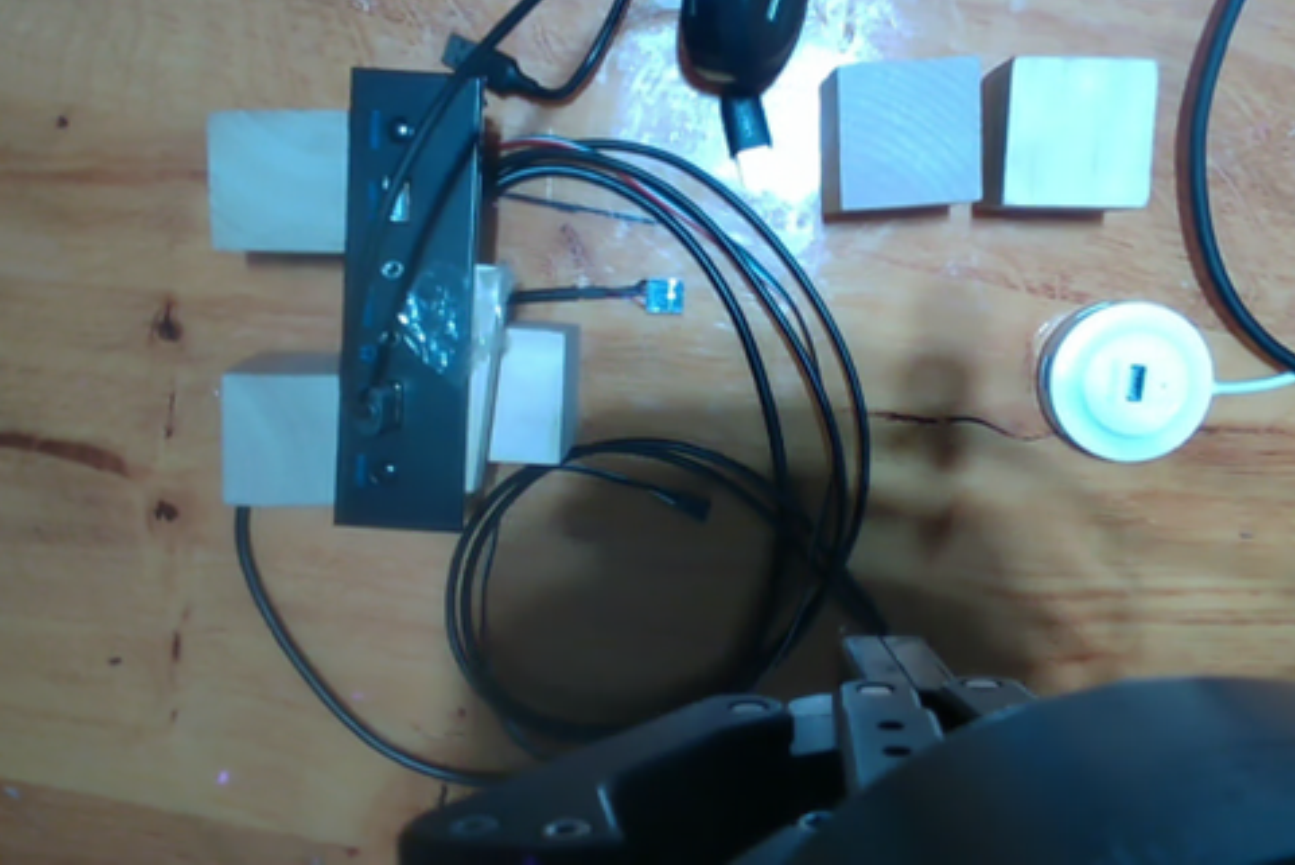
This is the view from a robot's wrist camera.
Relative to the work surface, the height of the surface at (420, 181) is 8.1 cm.
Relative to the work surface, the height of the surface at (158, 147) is 0.0 cm.
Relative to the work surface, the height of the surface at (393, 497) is 8.4 cm.
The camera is 47.3 cm above the work surface.
